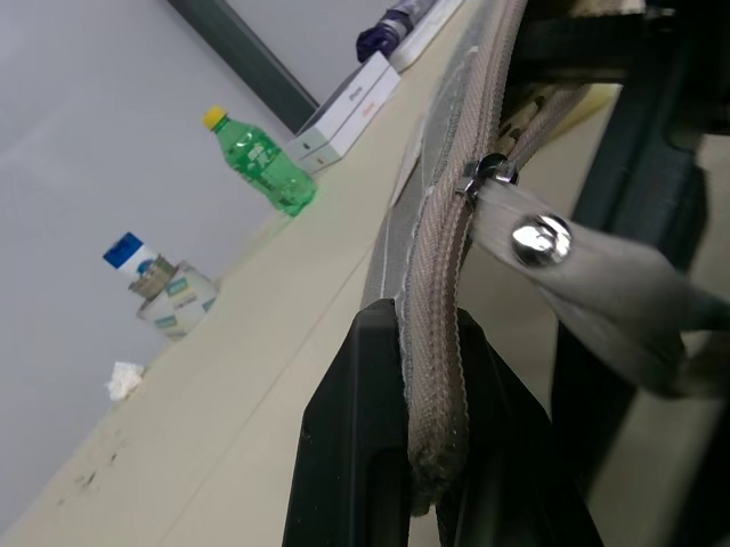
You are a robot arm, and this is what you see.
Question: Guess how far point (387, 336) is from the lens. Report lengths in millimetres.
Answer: around 70 millimetres

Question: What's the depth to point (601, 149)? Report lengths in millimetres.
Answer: around 78 millimetres

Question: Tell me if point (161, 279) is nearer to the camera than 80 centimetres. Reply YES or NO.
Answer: YES

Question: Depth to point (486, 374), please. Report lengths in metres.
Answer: around 0.07 metres

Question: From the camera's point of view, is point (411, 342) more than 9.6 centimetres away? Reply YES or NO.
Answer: NO

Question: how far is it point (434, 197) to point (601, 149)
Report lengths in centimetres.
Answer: around 3 centimetres

